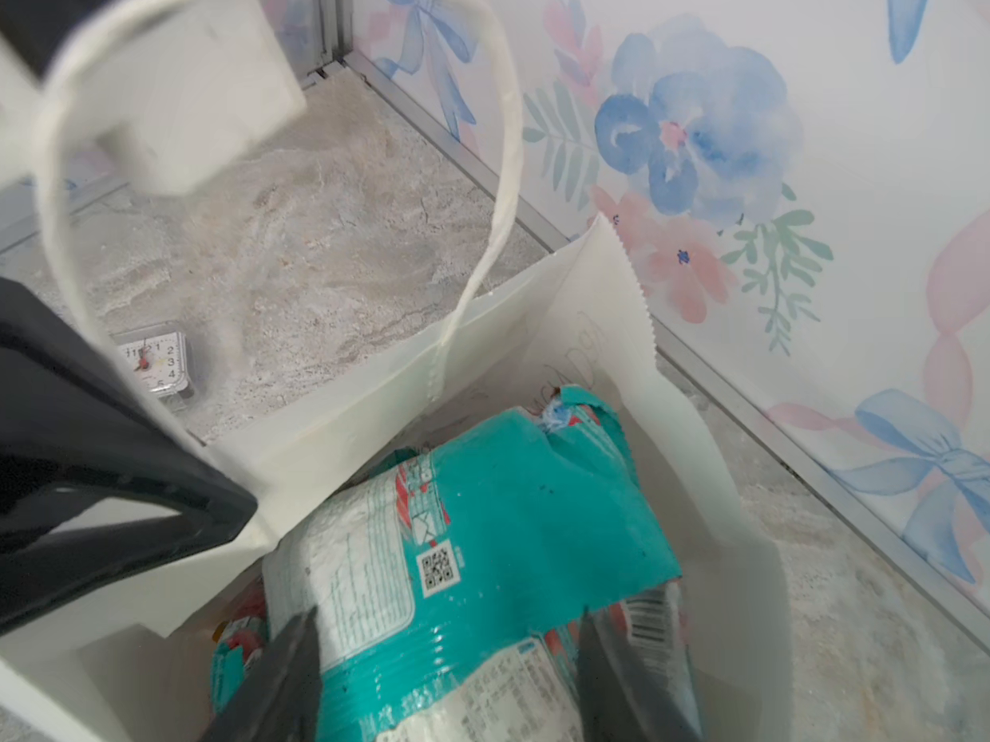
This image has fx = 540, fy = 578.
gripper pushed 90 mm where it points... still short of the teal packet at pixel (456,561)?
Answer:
no
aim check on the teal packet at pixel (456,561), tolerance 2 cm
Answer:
no
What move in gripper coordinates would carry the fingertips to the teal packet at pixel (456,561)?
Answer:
3 mm right, 41 mm down and 54 mm forward
